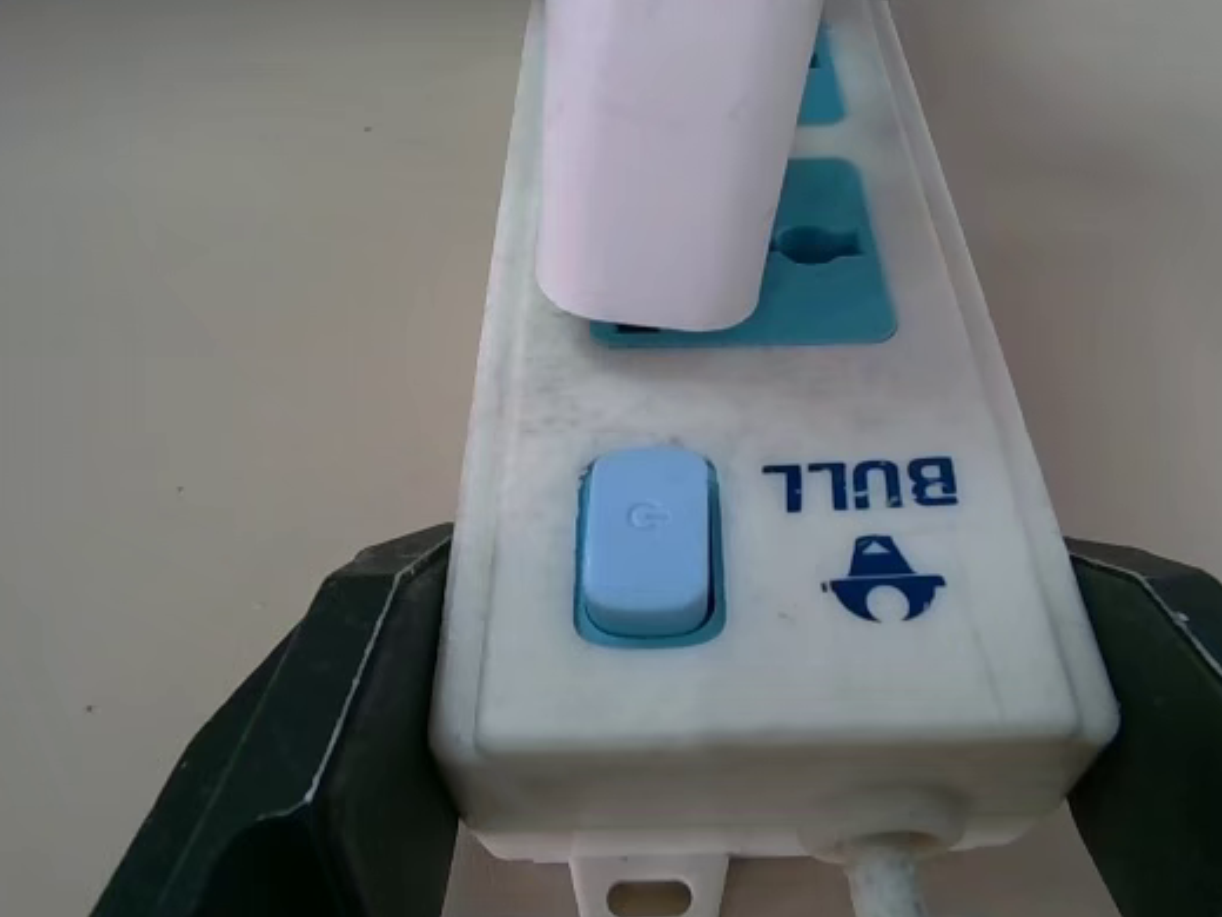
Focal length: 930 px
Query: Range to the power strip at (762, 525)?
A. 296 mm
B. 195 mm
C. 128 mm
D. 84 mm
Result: D
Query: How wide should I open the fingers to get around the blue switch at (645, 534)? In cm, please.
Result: 1.1 cm
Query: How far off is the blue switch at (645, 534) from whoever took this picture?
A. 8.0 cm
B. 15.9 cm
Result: A
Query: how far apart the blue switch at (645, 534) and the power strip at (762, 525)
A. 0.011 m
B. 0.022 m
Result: A
